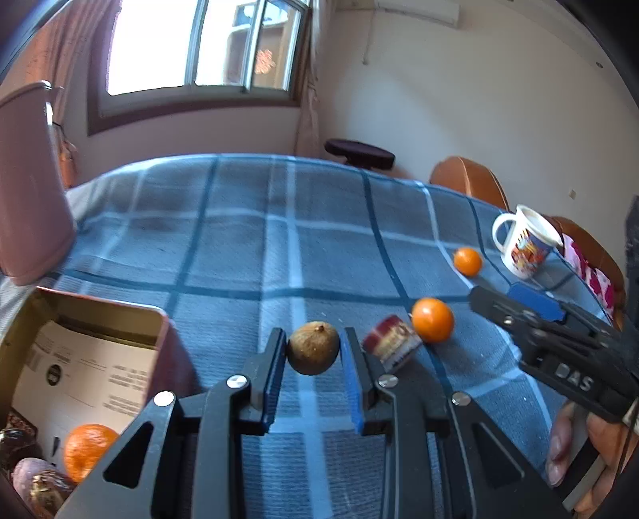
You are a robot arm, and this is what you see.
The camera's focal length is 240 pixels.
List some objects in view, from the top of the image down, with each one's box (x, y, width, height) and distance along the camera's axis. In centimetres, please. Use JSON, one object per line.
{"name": "dark round stool", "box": [325, 139, 70, 31], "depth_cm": 172.0}
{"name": "brown leather chair", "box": [429, 156, 81, 55], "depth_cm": 103.8}
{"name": "orange fruit", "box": [453, 247, 30, 30], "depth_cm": 25.8}
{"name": "orange fruit", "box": [411, 298, 43, 45], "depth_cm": 16.7}
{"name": "wrapped snack", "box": [362, 315, 60, 58], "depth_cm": 14.2}

